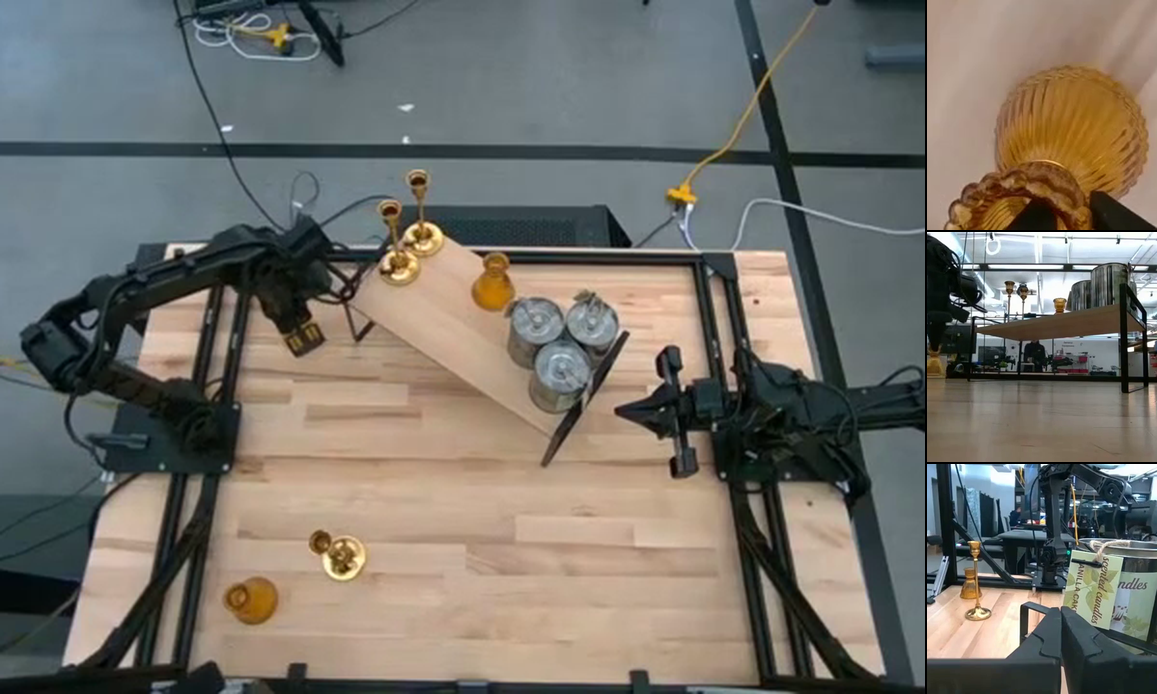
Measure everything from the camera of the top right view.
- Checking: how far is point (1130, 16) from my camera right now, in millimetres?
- It's about 169 millimetres away.
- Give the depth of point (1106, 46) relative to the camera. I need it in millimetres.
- I'd estimate 173 millimetres.
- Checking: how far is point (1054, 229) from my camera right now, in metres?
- 0.080 metres or so.
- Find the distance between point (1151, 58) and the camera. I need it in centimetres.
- About 17.2 centimetres.
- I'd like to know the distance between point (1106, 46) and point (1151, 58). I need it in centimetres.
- Approximately 2.0 centimetres.
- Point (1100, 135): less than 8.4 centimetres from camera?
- No
